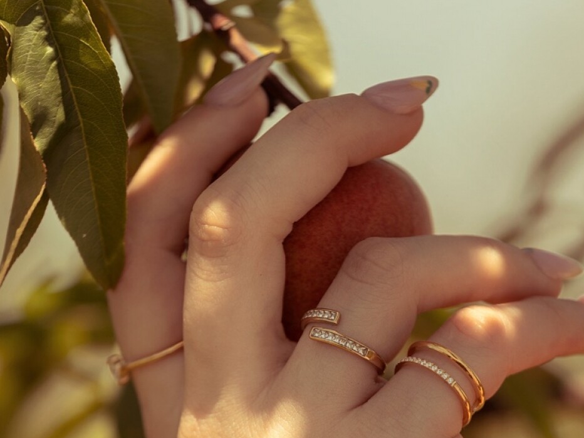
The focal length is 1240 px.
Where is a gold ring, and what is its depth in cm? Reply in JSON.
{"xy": [458, 363], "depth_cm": 26.0}
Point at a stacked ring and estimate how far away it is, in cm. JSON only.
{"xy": [445, 378], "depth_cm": 25.7}
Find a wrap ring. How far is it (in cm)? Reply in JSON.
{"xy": [338, 336], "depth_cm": 25.8}
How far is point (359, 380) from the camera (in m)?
0.258
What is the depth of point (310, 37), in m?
0.309
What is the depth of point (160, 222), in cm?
28.3
